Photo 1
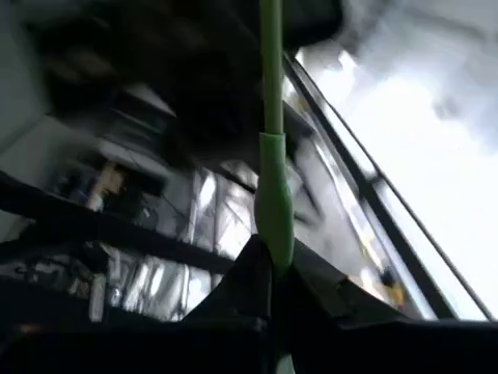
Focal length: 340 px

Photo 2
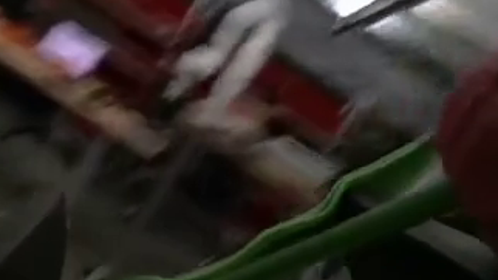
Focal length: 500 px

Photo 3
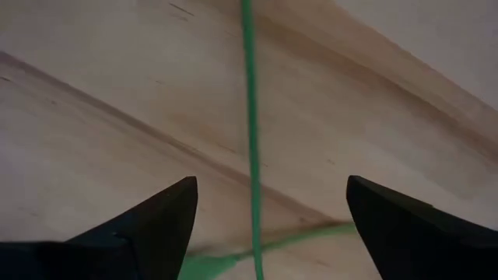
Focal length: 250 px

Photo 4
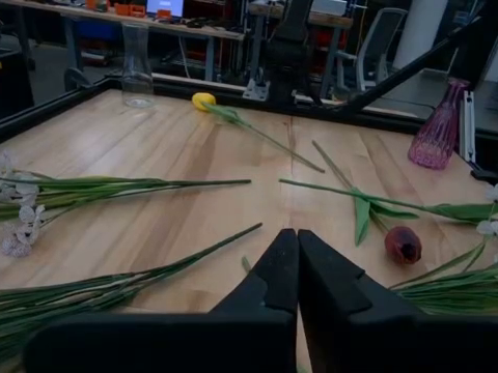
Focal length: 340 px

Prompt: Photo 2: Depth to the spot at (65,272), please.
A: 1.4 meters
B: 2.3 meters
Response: B: 2.3 meters

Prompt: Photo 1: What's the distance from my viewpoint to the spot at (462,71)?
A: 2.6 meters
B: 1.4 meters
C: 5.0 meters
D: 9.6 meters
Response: A: 2.6 meters

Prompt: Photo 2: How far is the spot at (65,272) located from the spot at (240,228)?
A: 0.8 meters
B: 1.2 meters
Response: B: 1.2 meters

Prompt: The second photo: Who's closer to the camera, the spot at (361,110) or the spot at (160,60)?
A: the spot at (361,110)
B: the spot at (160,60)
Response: B: the spot at (160,60)

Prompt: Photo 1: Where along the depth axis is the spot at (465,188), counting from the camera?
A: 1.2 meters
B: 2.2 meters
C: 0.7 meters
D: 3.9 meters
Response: B: 2.2 meters

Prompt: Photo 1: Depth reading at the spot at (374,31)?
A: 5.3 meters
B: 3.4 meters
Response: B: 3.4 meters

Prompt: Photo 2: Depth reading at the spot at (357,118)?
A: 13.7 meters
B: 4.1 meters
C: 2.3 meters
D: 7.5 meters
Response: B: 4.1 meters

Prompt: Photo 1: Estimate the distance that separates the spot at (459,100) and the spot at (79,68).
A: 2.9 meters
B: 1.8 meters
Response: A: 2.9 meters

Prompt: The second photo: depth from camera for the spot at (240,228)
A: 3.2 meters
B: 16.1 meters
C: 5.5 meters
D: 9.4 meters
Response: A: 3.2 meters

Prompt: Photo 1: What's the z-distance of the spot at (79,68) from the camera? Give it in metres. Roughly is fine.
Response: 0.2 meters

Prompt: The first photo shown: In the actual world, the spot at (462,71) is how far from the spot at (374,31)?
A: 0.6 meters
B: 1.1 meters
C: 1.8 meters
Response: B: 1.1 meters

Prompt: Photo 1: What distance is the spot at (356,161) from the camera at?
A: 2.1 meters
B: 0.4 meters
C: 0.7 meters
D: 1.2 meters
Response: A: 2.1 meters

